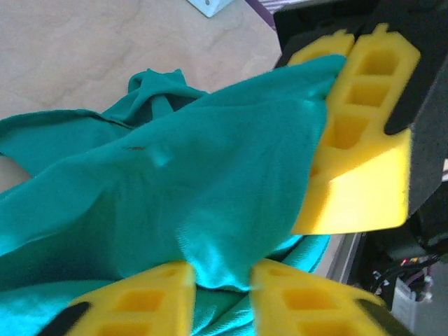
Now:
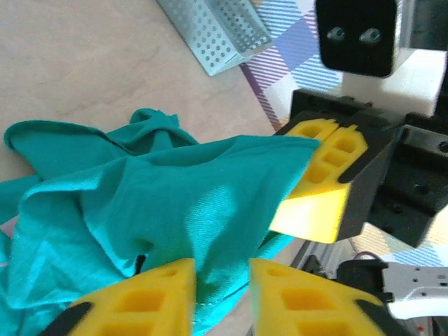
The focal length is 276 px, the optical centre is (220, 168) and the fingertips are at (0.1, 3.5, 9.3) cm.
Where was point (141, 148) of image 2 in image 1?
[142, 120]
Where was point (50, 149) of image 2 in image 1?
[37, 145]
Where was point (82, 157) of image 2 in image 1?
[75, 145]
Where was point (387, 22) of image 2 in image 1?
out of view
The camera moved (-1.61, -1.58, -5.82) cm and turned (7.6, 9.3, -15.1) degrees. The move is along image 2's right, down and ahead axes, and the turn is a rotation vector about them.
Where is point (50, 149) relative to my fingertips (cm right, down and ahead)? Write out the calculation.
Same point in image 1: (37, 145)
Lens distortion: small
With the camera's turn undone = (37, 145) rotated by (-7.6, -9.3, 15.1) degrees = (-22, 122)
Parallax in x = -22 - 50 = -72 px
Pixels from centre = -22 - 220 = -242 px
Depth = (focal length * move right - pixels from centre * move ahead) / parallax = (276 * (-1.61) - (-242) * (-5.82)) / (-72) = (-444.36 - 1408.44) / (-72) = -1852.8 / (-72) = 25.7 cm
Right of the camera ≈ -16.0 cm
Down from the camera ≈ -1.8 cm
Offset = (right, down, depth) - fingertips = (-16.0, -1.8, 25.7) - (0.1, 3.5, 9.3) = (-16.1, -5.3, 16.4) cm
Between the fingers? no
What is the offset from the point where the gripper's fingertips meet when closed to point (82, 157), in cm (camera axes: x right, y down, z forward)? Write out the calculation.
Same point in image 1: (75, 145)
Lens distortion: small
With the camera's turn undone = (75, 145) rotated by (-7.6, -9.3, 15.1) degrees = (22, 134)
Parallax in x = 22 - 82 = -60 px
Pixels from centre = 22 - 220 = -198 px
Depth = (focal length * move right - pixels from centre * move ahead) / parallax = (276 * (-1.61) - (-198) * (-5.82)) / (-60) = (-444.36 - 1152.36) / (-60) = -1596.72 / (-60) = 26.6 cm
Right of the camera ≈ -13.5 cm
Down from the camera ≈ -1.1 cm
Offset = (right, down, depth) - fingertips = (-13.5, -1.1, 26.6) - (0.1, 3.5, 9.3) = (-13.6, -4.6, 17.3) cm
Between the fingers? no
